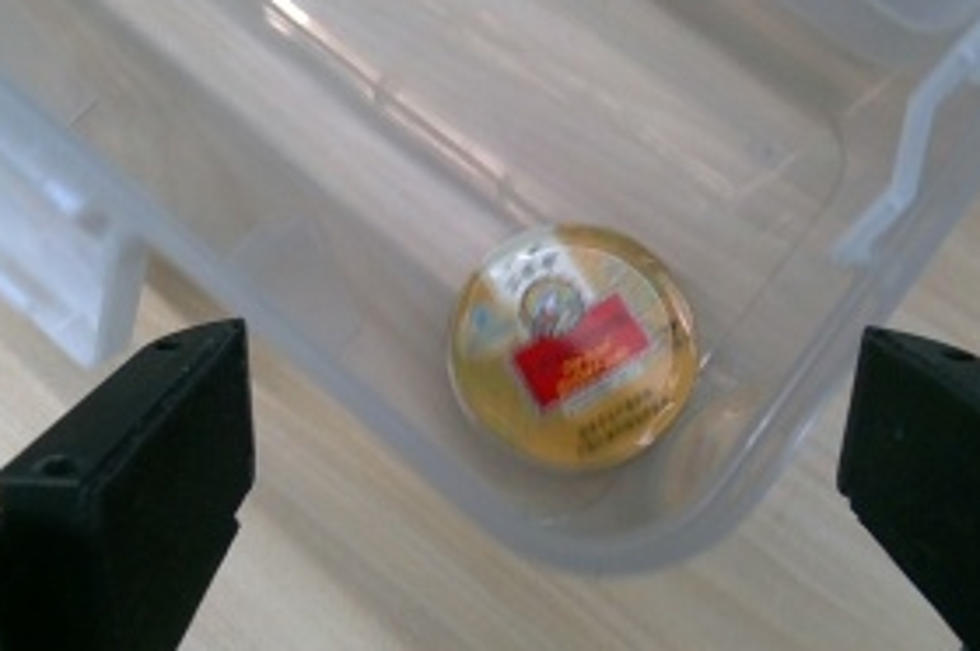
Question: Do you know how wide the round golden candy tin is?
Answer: roughly 66 mm

